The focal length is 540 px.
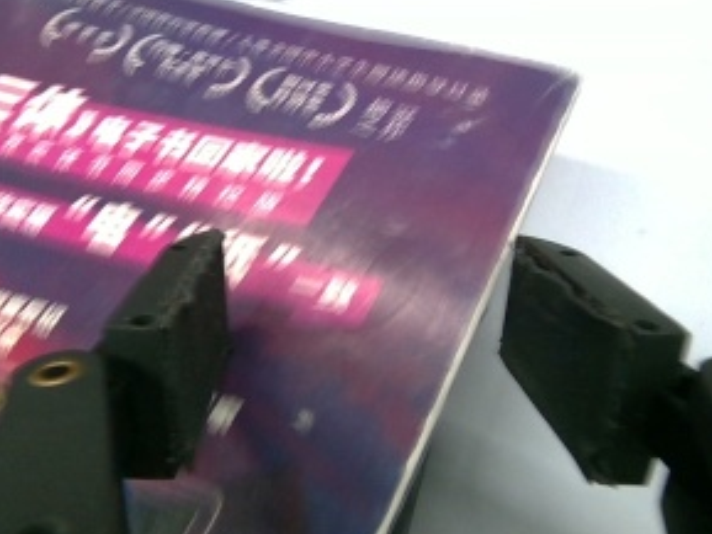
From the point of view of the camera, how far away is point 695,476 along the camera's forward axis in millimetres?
66

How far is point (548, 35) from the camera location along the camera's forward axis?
20.8 cm

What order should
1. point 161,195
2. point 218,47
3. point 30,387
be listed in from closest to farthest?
1. point 30,387
2. point 161,195
3. point 218,47

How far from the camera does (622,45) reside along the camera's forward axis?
200 millimetres

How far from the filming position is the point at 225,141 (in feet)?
0.440

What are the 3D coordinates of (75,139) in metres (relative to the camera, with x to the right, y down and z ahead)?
(-0.076, -0.034, 0.138)

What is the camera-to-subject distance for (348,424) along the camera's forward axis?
9.8 centimetres

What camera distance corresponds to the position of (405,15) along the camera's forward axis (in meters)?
0.224

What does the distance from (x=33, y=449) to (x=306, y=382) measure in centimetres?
5.5

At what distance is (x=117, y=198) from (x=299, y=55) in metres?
0.061

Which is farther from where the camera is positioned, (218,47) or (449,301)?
(218,47)

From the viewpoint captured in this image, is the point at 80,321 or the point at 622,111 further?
the point at 622,111

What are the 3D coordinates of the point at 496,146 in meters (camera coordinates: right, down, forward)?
(0.033, -0.029, 0.128)

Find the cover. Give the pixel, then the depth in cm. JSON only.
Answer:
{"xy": [173, 134], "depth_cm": 13.7}

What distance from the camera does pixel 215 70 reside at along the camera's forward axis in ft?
0.470

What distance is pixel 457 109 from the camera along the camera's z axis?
13.5 centimetres

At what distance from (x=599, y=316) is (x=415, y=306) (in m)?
0.040

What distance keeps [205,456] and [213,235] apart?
1.42 inches
